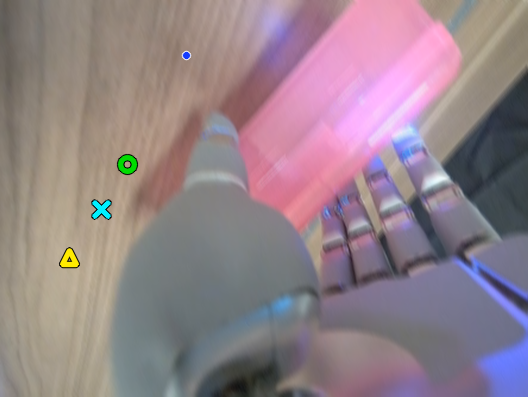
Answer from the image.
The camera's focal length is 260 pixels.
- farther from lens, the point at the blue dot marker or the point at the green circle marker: point at the green circle marker
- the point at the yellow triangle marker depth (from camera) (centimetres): 21.2
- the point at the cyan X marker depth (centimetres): 19.7
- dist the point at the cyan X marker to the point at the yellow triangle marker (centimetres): 4.6
